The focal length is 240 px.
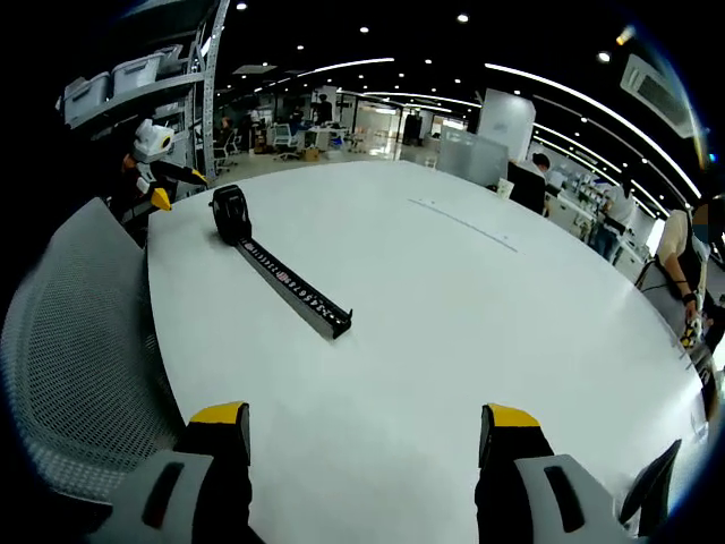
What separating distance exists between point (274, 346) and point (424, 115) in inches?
249.11

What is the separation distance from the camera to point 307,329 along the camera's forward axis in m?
0.223

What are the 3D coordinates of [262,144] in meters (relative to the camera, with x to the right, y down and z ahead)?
(-2.115, -2.966, 3.975)

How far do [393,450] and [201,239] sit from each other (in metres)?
0.399

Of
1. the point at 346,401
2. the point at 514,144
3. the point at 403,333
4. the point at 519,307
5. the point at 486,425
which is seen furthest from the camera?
the point at 514,144

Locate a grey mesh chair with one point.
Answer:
[68,341]

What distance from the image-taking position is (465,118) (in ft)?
13.946

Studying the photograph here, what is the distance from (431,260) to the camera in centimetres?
34.8

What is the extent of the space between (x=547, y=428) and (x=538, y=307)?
7.79 inches

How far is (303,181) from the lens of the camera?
1.927ft

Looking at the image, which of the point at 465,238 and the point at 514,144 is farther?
the point at 514,144

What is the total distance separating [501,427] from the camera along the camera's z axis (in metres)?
0.071

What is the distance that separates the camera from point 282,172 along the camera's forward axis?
2.182ft

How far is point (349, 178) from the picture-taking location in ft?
2.152

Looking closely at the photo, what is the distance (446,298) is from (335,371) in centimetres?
16.5

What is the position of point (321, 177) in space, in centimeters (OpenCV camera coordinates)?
(-12.7, -32.2, 63.6)

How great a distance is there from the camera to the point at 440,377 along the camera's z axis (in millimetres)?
198

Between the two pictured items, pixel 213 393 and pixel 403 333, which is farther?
pixel 403 333
